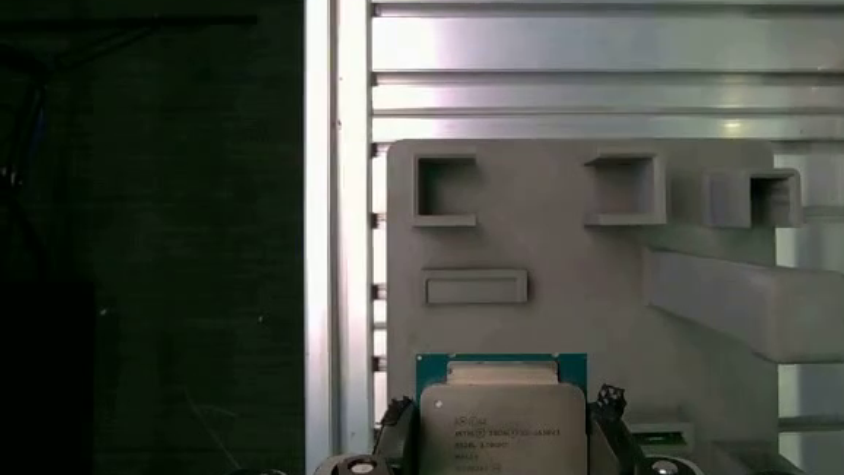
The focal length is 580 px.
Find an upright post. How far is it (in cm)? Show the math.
Location: (745, 300)
Opposite edges: (743, 344), (752, 264)
Span in pixels = sqrt((752 - 743)**2 + (344 - 264)**2) = 81 px
Real span ~ 2.8 cm
Distance from the camera = focal length * real span / span in pixels = 580 * 2.8 / 81 = 20.0 cm
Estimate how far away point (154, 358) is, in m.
1.134
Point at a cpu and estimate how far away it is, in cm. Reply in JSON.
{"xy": [504, 459], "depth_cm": 14.7}
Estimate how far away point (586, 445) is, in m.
0.147
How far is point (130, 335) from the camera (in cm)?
113.5
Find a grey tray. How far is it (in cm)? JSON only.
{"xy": [586, 278], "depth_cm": 32.0}
